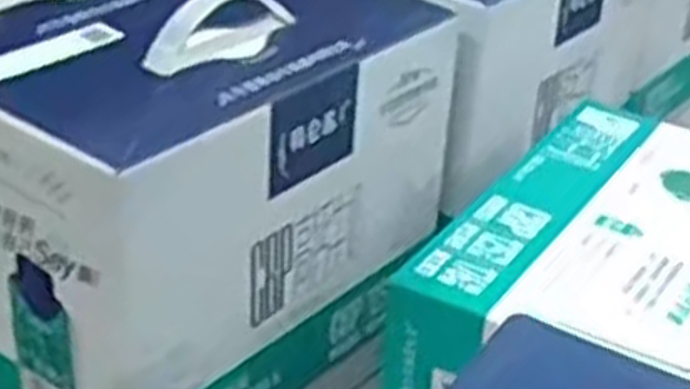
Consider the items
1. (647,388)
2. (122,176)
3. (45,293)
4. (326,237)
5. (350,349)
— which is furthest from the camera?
(350,349)

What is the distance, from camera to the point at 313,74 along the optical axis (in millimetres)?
618

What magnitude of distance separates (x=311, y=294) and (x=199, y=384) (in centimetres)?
8.7

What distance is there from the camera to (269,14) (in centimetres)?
66.7

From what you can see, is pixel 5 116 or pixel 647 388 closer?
pixel 647 388

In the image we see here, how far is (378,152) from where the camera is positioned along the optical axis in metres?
0.691

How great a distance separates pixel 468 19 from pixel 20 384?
33.7 cm

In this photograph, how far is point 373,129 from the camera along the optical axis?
0.678 meters

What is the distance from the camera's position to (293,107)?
0.608 m

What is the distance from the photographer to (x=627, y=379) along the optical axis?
1.288ft

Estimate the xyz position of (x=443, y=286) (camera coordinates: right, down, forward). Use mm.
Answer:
(51, 47, 596)

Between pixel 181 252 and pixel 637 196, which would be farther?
pixel 637 196

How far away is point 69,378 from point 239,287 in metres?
0.099

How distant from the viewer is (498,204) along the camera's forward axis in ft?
2.178

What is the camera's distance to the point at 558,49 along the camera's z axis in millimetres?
841

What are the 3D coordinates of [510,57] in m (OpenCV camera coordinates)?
(0.111, -0.092, 0.784)

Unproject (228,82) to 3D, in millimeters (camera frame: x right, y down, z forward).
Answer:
(-59, -56, 605)

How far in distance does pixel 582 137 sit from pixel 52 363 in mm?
352

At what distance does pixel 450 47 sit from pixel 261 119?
169 millimetres

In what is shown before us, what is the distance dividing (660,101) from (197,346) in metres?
0.622

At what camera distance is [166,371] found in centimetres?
60.3

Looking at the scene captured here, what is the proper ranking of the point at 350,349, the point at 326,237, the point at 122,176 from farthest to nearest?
the point at 350,349 → the point at 326,237 → the point at 122,176

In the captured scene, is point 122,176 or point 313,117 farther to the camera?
point 313,117
